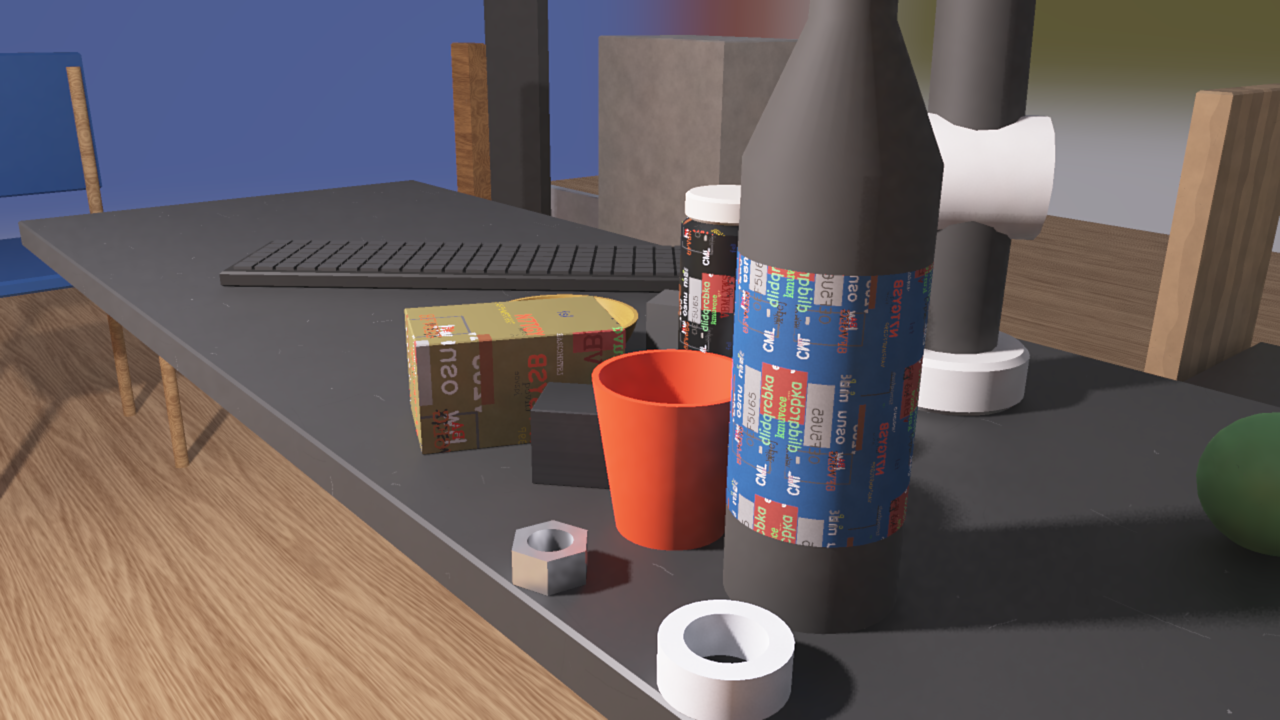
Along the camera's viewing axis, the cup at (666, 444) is 44.6 centimeters out.
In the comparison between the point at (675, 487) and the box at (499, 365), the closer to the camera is the point at (675, 487).
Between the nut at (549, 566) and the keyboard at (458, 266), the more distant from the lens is the keyboard.
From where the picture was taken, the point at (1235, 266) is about 177.8 centimeters away.
